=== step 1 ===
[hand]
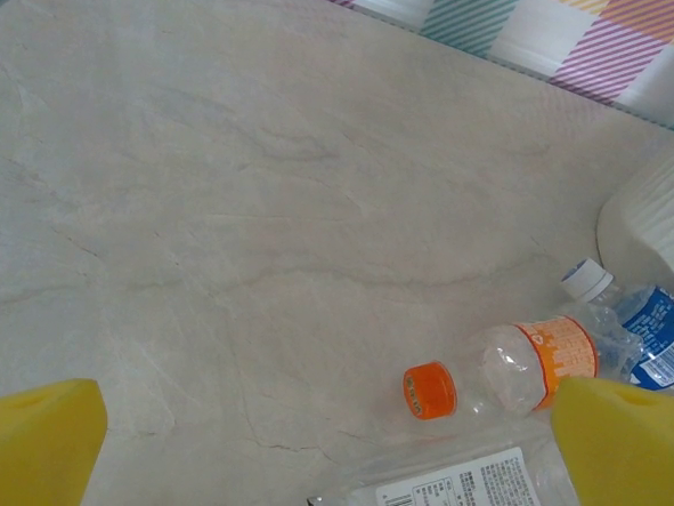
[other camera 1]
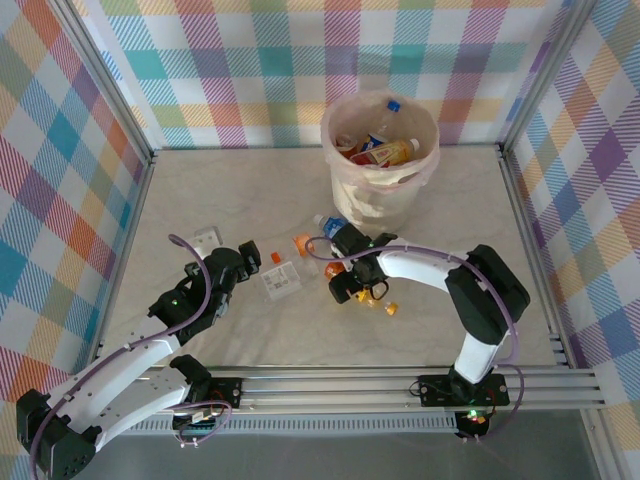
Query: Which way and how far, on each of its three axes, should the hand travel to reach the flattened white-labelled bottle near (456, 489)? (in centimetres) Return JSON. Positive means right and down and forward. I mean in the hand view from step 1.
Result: {"right_cm": 6.4, "down_cm": 13.4, "forward_cm": 7.1}
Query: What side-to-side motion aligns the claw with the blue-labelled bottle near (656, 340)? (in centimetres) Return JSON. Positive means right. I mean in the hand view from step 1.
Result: {"right_cm": 21.9}
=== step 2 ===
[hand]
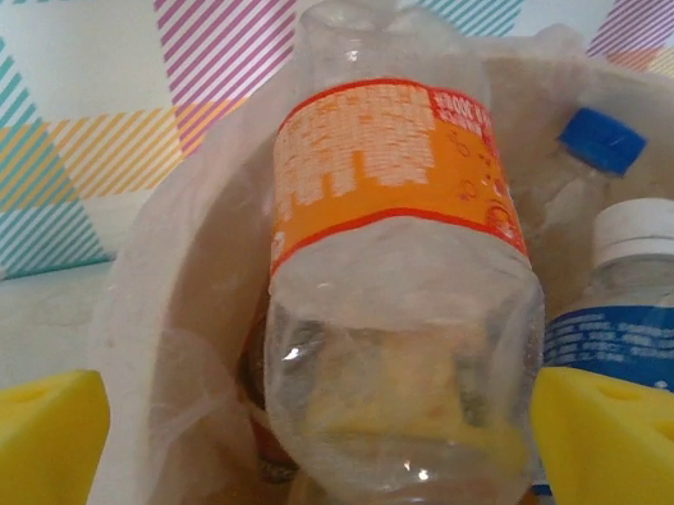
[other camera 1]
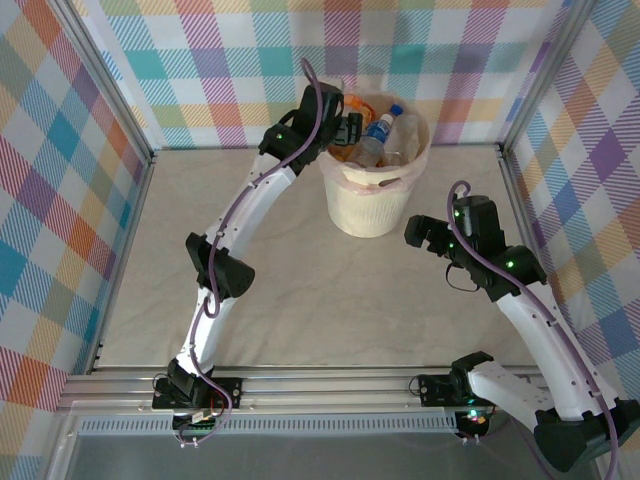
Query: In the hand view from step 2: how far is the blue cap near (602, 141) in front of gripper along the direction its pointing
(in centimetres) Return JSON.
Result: {"answer_cm": 12.5}
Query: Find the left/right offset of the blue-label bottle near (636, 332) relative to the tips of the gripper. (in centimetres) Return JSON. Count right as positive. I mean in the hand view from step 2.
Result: {"right_cm": 8.3}
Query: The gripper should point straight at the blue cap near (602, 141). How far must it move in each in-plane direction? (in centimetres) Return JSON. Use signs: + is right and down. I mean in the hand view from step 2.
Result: {"right_cm": 11.6, "down_cm": -0.7}
